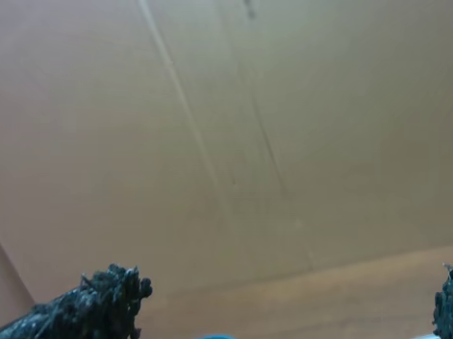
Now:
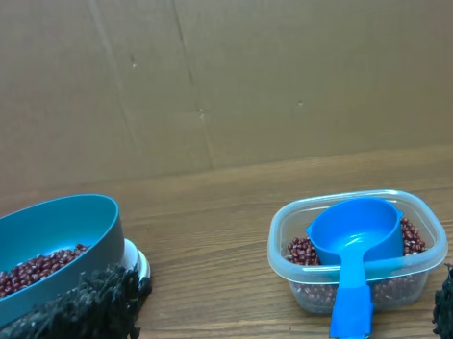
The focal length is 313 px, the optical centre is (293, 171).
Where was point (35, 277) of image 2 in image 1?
out of view
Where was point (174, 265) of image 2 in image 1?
out of view
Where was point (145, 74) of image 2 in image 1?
[245, 193]
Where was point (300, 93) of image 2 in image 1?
[389, 192]
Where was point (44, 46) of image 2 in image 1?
[167, 182]
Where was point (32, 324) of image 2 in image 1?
on the gripper
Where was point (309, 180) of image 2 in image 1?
[413, 284]
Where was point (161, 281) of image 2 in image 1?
out of view
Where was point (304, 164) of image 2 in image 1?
[403, 262]
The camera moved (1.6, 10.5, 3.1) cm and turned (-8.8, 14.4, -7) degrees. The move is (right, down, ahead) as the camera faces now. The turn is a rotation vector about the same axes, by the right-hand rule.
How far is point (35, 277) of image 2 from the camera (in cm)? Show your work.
Same point in image 1: out of view, so can't triangulate
Depth ≈ 31.4 cm
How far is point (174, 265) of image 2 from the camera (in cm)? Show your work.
Same point in image 1: out of view, so can't triangulate
Depth ≈ 38.7 cm
